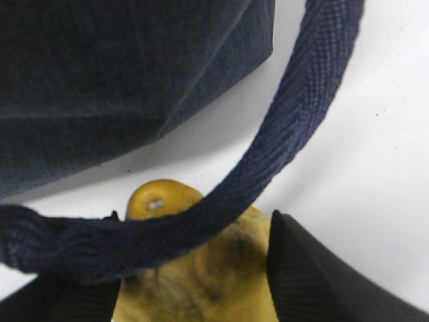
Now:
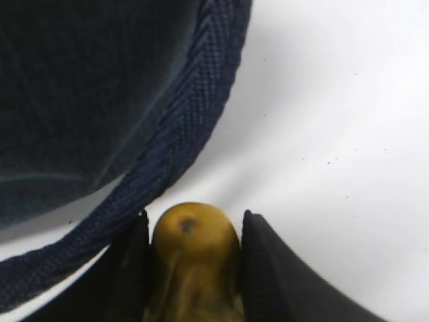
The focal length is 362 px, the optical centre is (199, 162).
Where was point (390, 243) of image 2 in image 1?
out of view
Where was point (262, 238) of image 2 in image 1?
on the gripper
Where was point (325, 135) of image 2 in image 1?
[373, 109]
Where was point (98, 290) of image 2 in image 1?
on the gripper
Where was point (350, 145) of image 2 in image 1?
[399, 119]
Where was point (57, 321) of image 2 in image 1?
on the gripper
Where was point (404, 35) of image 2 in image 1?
out of view
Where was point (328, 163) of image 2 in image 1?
[377, 136]
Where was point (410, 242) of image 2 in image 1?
out of view
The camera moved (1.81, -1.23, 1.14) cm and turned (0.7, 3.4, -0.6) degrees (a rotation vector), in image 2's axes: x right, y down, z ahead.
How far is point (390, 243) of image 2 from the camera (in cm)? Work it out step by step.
In image 1: out of view, so can't triangulate
Depth by eye ≈ 19.4 cm
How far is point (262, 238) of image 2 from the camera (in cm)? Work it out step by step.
In image 1: it moves with the camera, so can't triangulate
Depth by eye ≈ 9.8 cm
